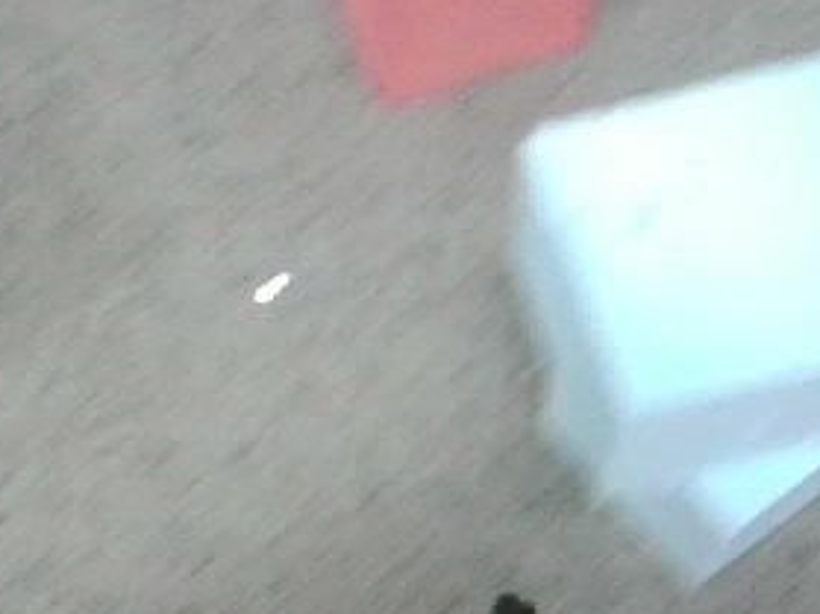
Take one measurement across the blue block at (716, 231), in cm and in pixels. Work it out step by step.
True size ≈ 7.2 cm
Edge pixels: (679, 93), (774, 448)
Size in pixels = sqrt((774 - 679)^2 + (448 - 93)^2) = 367 px
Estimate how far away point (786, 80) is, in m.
0.27
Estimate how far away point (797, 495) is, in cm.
33.0
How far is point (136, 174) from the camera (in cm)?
39.5
